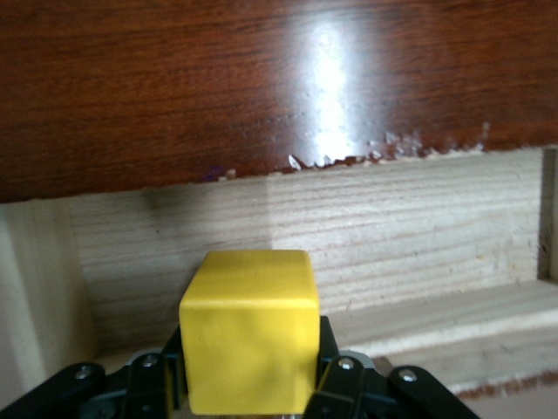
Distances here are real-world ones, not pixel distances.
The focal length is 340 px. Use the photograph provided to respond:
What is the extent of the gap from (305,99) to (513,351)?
17.5 centimetres

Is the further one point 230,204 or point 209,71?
point 230,204

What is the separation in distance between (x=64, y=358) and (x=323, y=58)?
7.09 inches

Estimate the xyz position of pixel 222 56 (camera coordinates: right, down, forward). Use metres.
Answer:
(-0.019, -0.049, 0.107)

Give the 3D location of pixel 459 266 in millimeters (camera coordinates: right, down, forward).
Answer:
(114, 35, 213)

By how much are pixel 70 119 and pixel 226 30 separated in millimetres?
57

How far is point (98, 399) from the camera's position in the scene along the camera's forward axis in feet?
0.341

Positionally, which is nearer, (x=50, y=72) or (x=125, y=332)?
(x=50, y=72)

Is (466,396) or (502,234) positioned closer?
(466,396)

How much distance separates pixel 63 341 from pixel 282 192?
0.134 metres

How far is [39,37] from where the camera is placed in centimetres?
10.1

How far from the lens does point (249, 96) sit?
0.360ft

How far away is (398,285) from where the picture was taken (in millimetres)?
209

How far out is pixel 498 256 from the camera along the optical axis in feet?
0.710

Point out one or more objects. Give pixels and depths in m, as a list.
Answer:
- block (250, 330): 0.124 m

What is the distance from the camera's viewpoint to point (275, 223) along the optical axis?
193 mm

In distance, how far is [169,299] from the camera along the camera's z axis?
192mm

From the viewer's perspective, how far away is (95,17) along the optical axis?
0.334ft
